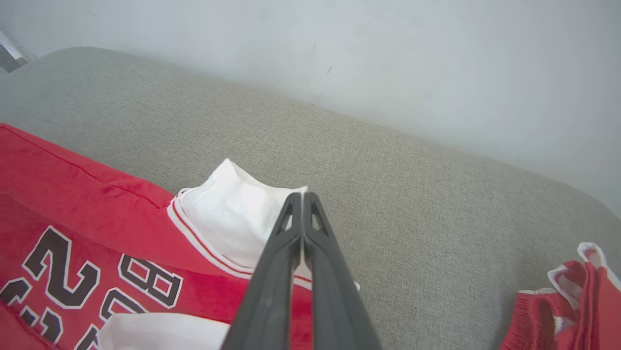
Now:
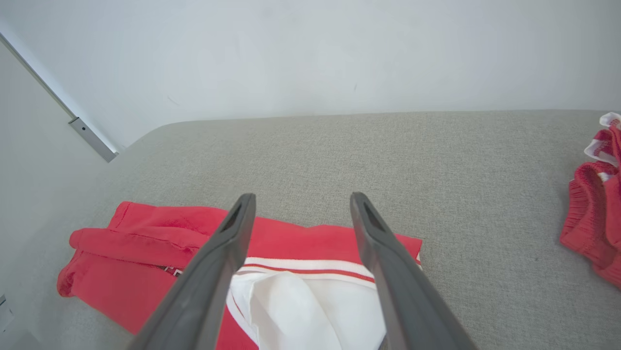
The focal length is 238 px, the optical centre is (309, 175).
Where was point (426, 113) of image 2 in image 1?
[397, 140]
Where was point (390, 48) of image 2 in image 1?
[381, 39]
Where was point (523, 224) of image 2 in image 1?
[456, 336]
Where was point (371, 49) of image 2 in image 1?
[359, 32]
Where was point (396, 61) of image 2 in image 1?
[382, 58]
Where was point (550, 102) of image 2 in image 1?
[520, 154]
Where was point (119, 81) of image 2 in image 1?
out of view
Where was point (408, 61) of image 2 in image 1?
[396, 63]
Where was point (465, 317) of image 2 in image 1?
out of view
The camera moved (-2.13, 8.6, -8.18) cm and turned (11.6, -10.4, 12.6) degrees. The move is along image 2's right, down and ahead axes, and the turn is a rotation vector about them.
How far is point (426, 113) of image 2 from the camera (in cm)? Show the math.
Same point in image 1: (397, 140)
Lens distortion: small
Without the rotation = (397, 140) rotated by (-11.6, 10.4, -12.6) degrees = (442, 163)
Shift in y = 163 - 113 = 50 px
Pixels from centre = 163 - 175 = -12 px
Depth = (focal length * move down - pixels from centre * move ahead) / shift = (238 * 8.6 - (-12) * (-8.18)) / 50 = (2046.8 - 98.16) / 50 = 1948.64 / 50 = 39.0 cm
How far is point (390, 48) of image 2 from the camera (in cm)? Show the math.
Same point in image 1: (381, 39)
Lens distortion: small
Without the rotation = (381, 39) rotated by (-11.6, 10.4, -12.6) degrees = (395, 75)
Shift in y = 75 - 48 = 27 px
Pixels from centre = 75 - 175 = -100 px
Depth = (focal length * move down - pixels from centre * move ahead) / shift = (238 * 8.6 - (-100) * (-8.18)) / 27 = (2046.8 - 818) / 27 = 1228.8 / 27 = 45.5 cm
